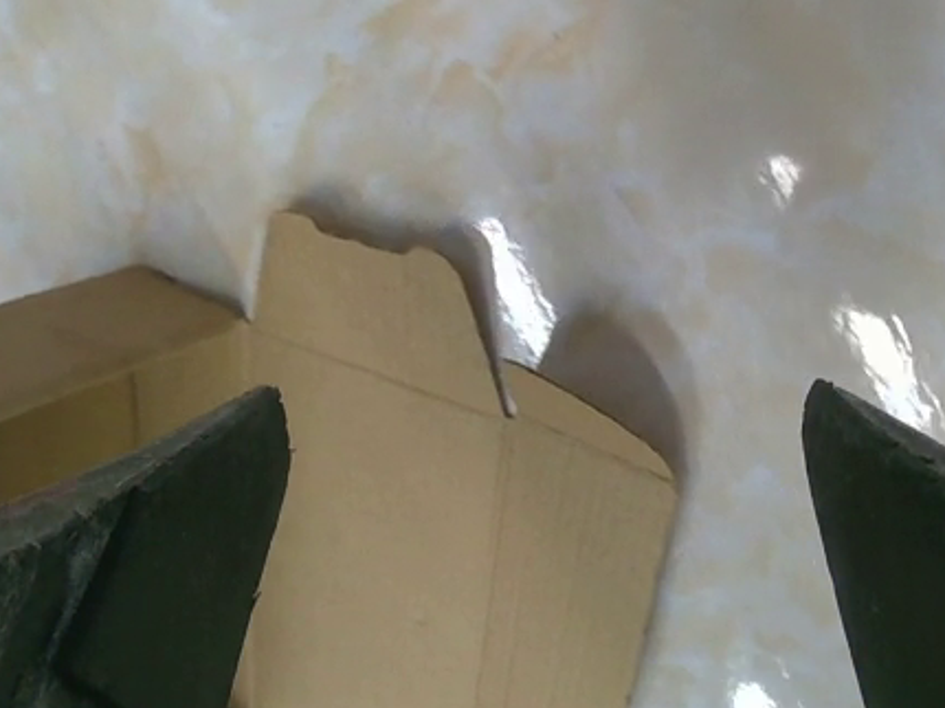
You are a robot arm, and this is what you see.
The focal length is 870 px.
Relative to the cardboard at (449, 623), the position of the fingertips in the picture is higher.
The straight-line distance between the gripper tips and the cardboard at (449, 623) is 154 millimeters.
